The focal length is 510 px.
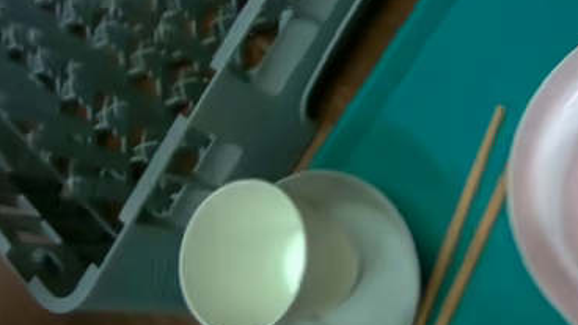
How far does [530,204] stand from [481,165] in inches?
1.52

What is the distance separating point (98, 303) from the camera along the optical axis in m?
0.289

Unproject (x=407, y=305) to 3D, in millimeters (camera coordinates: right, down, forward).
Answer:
(67, 81, 280)

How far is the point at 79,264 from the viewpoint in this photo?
329 millimetres

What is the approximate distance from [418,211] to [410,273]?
0.127 feet

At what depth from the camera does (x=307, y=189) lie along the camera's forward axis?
29.3 cm

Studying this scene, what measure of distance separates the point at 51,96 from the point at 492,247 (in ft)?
1.253

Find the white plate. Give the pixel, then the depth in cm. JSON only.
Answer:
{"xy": [547, 292], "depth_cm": 23.4}

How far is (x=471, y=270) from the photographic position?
0.901 ft

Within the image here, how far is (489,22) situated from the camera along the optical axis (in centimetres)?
30.1

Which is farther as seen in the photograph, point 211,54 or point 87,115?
point 87,115

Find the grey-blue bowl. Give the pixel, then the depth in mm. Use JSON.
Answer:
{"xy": [366, 324], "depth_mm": 297}

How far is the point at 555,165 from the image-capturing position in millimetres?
256

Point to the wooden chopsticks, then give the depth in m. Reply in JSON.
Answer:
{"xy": [453, 284], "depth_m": 0.277}

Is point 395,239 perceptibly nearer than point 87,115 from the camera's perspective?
Yes

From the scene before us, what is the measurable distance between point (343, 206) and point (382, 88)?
0.081 metres

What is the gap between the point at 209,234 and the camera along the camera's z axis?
10.47 inches

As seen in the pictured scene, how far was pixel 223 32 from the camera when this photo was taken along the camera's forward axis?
1.314ft

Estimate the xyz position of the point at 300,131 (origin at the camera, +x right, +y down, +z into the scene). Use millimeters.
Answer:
(9, -20, 335)

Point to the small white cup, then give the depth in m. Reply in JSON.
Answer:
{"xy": [244, 256], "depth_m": 0.254}

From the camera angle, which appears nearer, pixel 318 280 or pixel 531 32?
pixel 318 280
